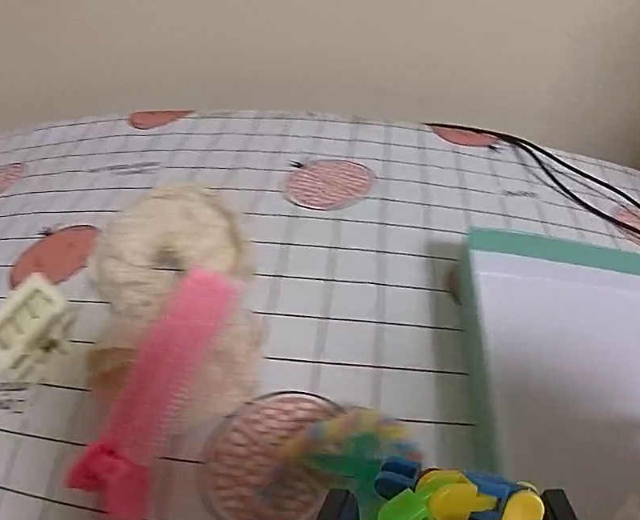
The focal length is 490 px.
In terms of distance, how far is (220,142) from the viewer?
41.1cm

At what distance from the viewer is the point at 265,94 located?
0.49 metres

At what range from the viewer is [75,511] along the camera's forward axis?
0.18m

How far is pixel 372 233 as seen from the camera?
0.32 metres

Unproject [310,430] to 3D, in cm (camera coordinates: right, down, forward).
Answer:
(-0.5, 6.7, 18.7)

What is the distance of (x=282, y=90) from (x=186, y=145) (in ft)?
0.41

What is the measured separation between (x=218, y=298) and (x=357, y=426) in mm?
77

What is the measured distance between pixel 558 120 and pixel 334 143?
0.24 metres

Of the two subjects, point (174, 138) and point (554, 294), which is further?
point (174, 138)

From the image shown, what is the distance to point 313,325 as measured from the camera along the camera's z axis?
25.4 centimetres

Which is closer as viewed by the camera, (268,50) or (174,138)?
(174,138)

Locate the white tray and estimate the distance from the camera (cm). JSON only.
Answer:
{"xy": [605, 340], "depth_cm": 24.3}

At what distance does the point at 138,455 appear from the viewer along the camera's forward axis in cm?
17.1

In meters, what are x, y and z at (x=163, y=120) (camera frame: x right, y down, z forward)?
(-0.156, -0.140, 0.451)

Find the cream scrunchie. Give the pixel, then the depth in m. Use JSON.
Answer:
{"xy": [165, 244], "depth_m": 0.243}

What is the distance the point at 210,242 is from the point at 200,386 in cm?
7.8

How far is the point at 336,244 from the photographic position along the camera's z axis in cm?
30.6

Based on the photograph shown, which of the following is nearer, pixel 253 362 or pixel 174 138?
pixel 253 362

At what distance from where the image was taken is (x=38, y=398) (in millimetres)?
220

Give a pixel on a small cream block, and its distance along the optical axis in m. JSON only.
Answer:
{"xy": [25, 324], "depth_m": 0.225}
